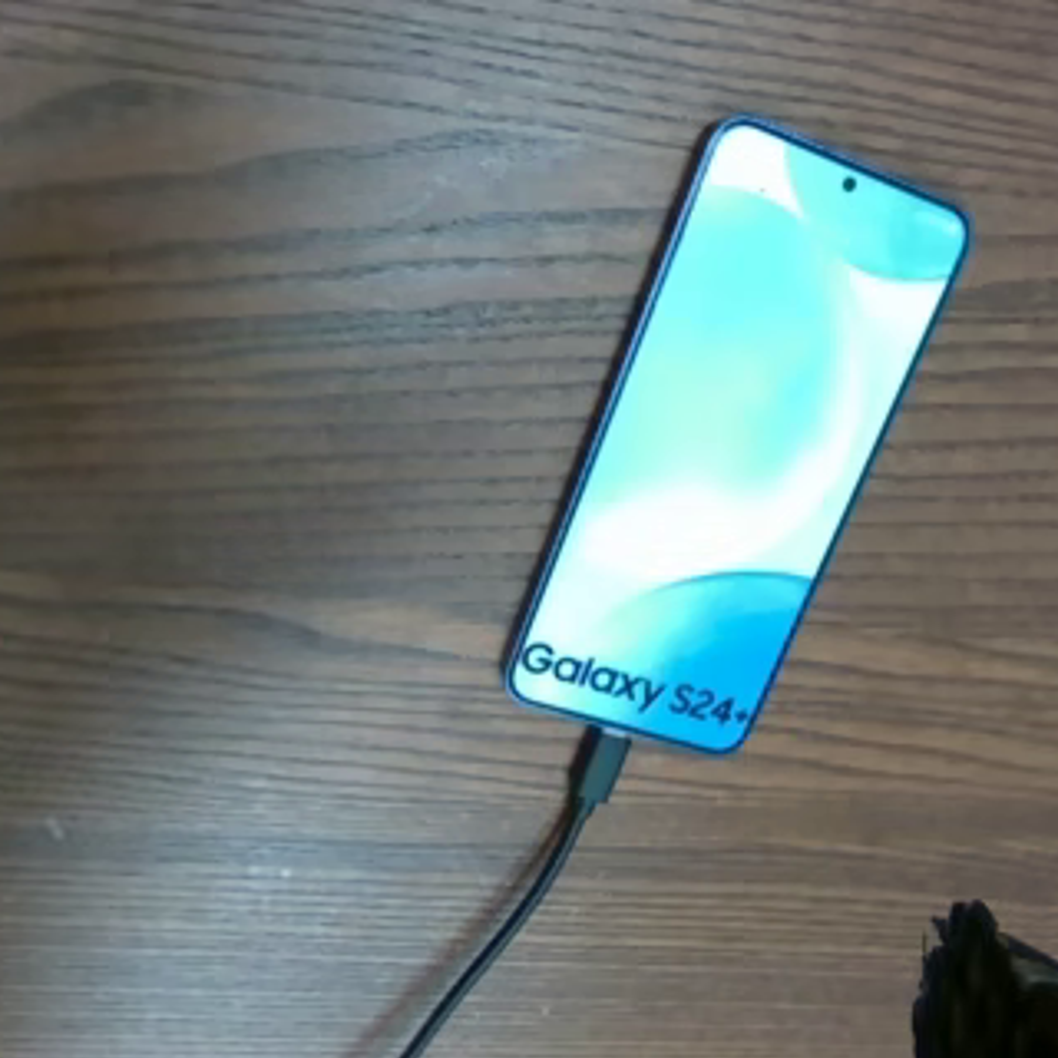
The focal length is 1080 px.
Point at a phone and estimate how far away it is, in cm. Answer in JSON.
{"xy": [811, 259], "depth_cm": 27.4}
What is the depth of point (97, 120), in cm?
24.8
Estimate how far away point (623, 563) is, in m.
0.293
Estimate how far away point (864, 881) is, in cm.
34.8
